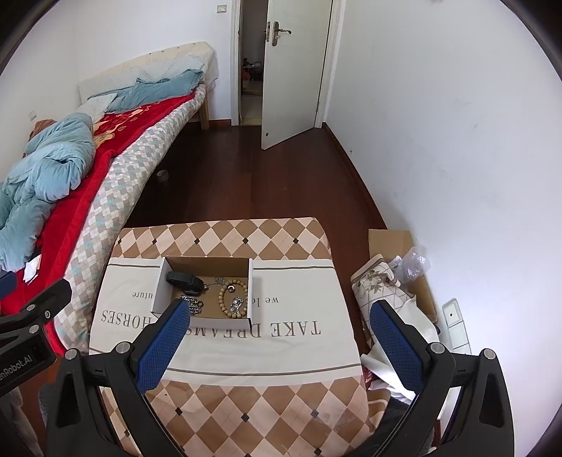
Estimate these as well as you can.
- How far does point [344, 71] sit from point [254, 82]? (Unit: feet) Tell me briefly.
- ~9.6 feet
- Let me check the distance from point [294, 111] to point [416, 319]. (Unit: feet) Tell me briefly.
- That's roughly 5.9 feet.
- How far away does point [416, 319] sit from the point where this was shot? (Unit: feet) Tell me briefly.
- Roughly 2.2 feet.
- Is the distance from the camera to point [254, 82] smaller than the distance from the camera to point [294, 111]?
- no
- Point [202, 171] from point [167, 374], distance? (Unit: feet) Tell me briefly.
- That's roughly 4.6 feet.
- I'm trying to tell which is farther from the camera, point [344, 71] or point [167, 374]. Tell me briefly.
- It's point [344, 71].
